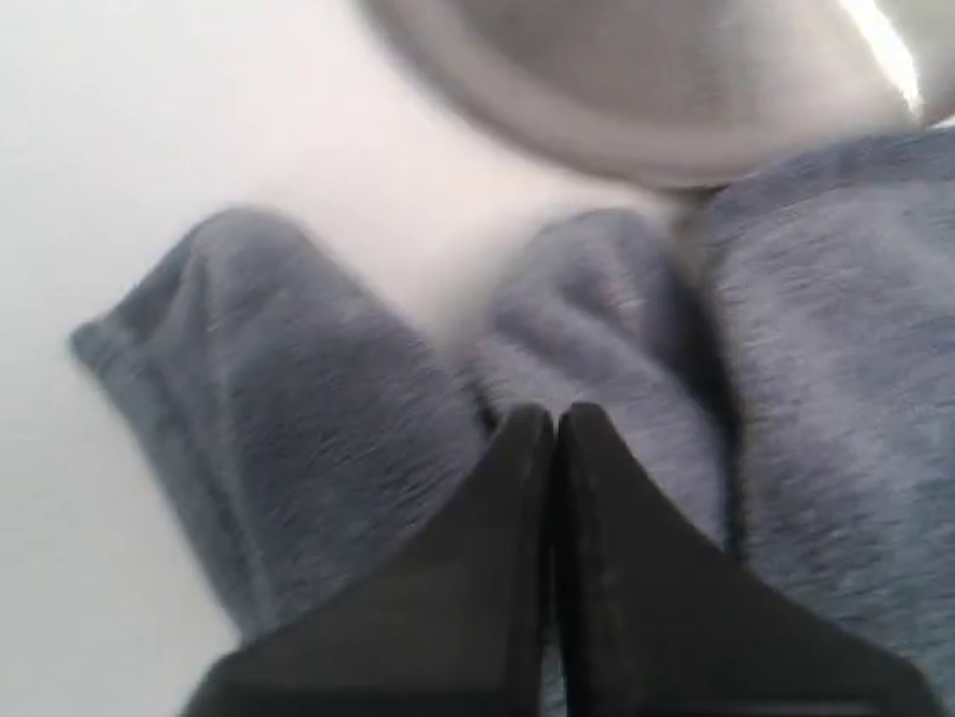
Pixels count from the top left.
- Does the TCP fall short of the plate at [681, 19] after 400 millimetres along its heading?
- No.
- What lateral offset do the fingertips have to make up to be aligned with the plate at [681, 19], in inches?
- 1.8 inches right.
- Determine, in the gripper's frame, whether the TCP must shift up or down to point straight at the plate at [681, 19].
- Up.
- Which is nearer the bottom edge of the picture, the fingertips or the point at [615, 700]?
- The point at [615, 700].
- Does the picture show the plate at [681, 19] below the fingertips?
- No.
